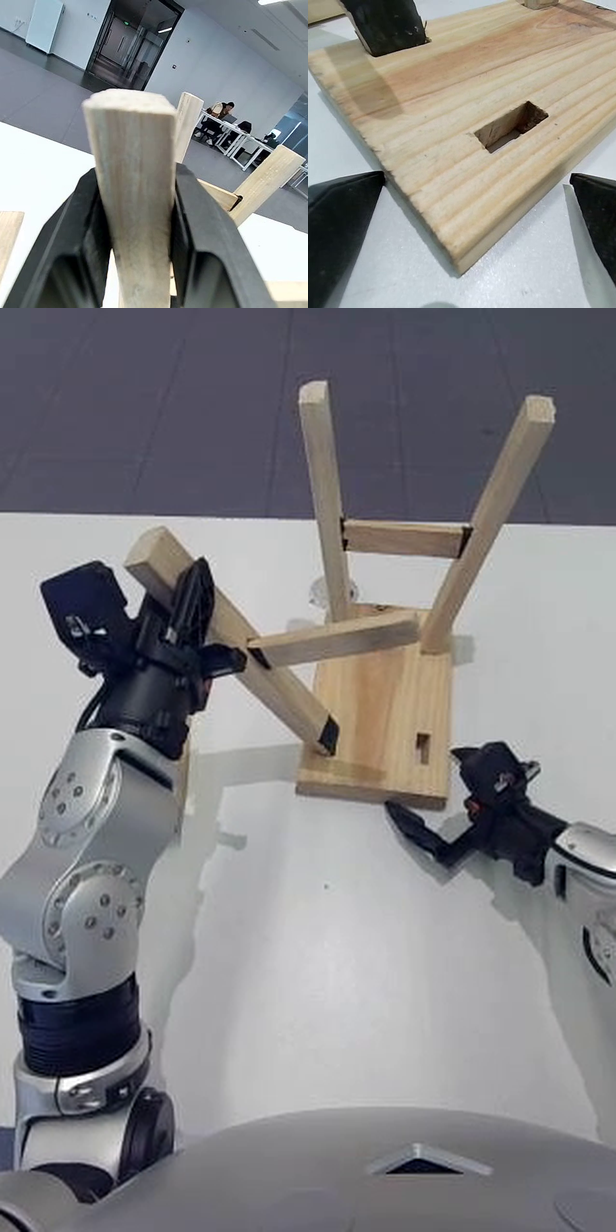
Question: Depth to point (332, 137), please.
Answer: 11.6 cm

Question: Tell me which of the white tabletop near (543, 256) and the pale rectangular wooden seat board near (467, 70) is more distant from the lens.
Answer: the pale rectangular wooden seat board

Question: Is point (422, 26) or is point (464, 198) the farther one from the camera?
Answer: point (422, 26)

Question: Which one is farther, camera-wise: point (526, 230) or point (417, 20)?
Answer: point (417, 20)

Question: Who is nearer to the camera, point (541, 165) or point (446, 24)?
Answer: point (541, 165)

Question: What's the 3D distance the pale rectangular wooden seat board near (467, 70) to the white tabletop near (543, 256)?
Answer: 10.6 cm

Question: Determine the distance from point (526, 230) to point (446, 24).
Answer: 15.6 cm

